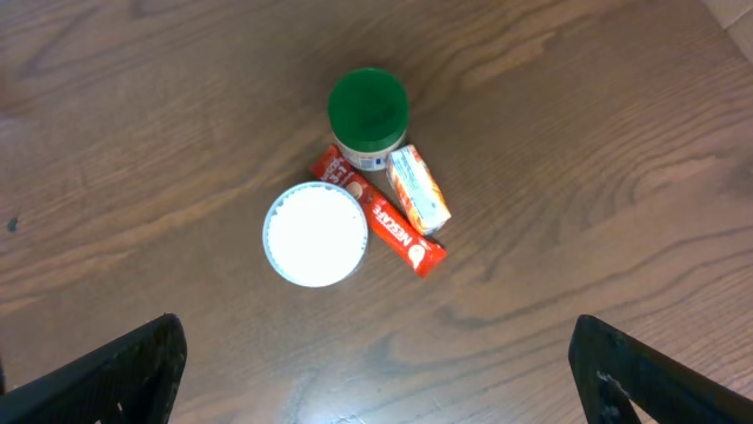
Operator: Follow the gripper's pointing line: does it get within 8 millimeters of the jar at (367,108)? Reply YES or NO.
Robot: NO.
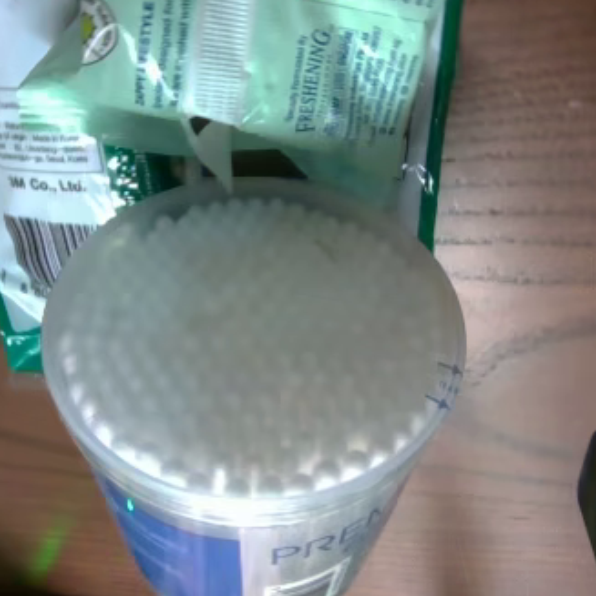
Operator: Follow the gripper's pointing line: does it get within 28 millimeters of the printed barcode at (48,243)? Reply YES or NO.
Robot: NO.
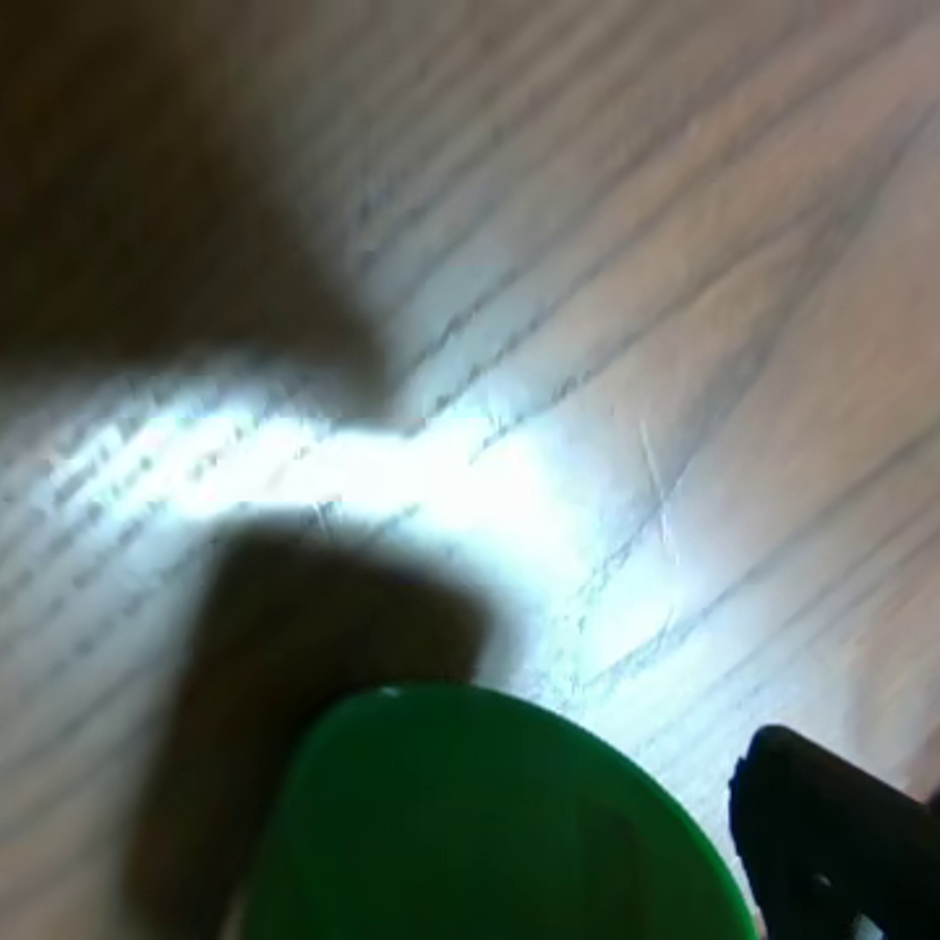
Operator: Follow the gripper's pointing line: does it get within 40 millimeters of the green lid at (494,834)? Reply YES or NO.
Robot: YES.
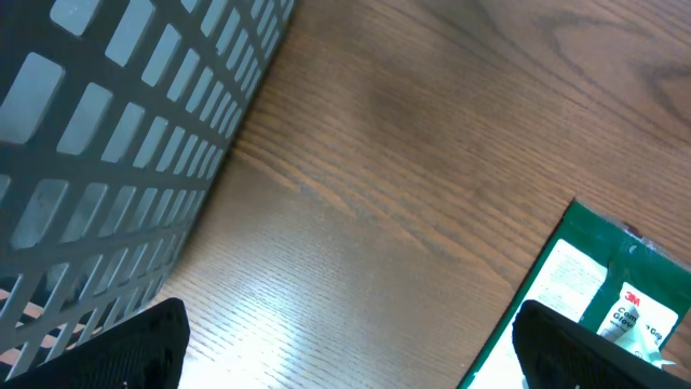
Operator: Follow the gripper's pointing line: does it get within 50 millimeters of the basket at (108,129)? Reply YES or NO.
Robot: NO.
